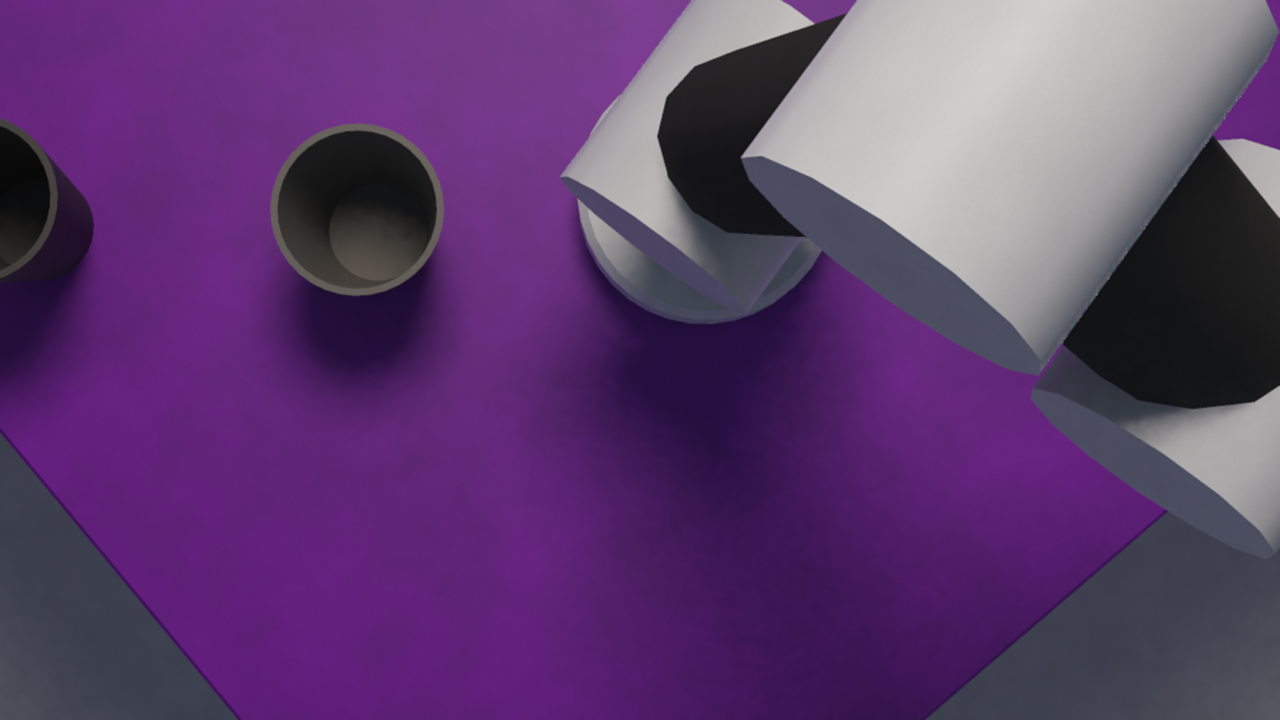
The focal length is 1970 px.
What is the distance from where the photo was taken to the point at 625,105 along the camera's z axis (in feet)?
2.507

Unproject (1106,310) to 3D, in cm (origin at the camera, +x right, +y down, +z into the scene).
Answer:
(12.4, -1.3, 52.4)

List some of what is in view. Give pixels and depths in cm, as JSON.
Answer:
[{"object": "cup", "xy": [357, 209], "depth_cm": 93.9}]

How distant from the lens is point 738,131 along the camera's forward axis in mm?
623

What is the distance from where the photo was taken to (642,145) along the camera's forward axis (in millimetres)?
747

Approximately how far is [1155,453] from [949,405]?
0.352 meters

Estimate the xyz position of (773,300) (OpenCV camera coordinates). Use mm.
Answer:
(62, -28, 915)

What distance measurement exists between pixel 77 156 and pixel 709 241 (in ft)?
1.179

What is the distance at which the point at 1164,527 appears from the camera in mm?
1852

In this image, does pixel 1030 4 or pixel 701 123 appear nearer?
pixel 1030 4

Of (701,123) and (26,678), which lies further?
(26,678)

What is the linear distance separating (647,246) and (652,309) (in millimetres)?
127

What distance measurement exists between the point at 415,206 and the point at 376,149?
0.062 meters

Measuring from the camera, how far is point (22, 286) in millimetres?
937

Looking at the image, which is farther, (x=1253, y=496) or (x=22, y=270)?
(x=22, y=270)

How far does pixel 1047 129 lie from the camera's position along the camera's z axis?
45.1cm

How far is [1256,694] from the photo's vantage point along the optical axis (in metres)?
1.846

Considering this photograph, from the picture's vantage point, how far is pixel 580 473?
3.083 feet
